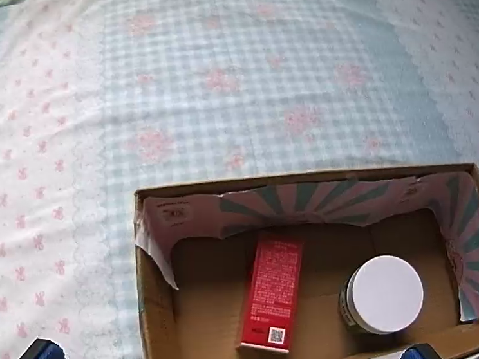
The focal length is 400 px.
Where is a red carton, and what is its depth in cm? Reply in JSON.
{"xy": [273, 293], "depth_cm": 33.2}
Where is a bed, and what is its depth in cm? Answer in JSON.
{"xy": [41, 161], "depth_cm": 41.2}
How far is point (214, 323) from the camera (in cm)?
35.7
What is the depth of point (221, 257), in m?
0.376
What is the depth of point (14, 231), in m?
0.382
